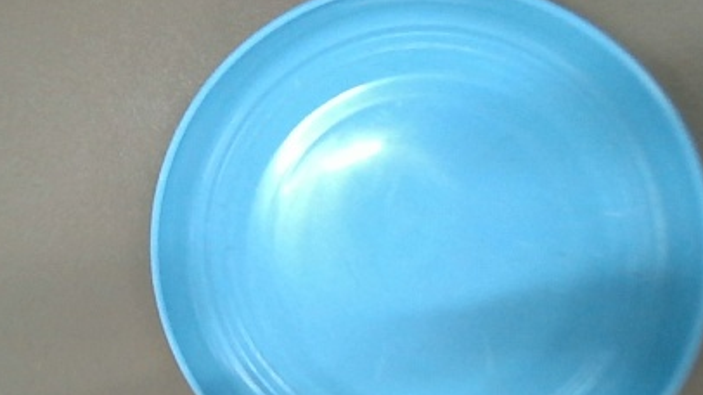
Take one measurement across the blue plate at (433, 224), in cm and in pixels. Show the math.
True size ≈ 19.5 cm
Edge pixels: (178, 131), (702, 336)
Size in the image = √((702 - 178)² + (336 - 131)²) = 563 px
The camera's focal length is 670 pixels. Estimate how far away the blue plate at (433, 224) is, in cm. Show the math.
Depth = focal length · true size / size in the image = 670 · 19.5 / 563 = 23.2 cm
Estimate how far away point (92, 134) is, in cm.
27.8
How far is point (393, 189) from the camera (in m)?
0.257
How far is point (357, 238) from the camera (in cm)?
26.3
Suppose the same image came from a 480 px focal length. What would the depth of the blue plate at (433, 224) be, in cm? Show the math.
Depth = focal length · true size / size in the image = 480 · 19.5 / 563 = 16.6 cm
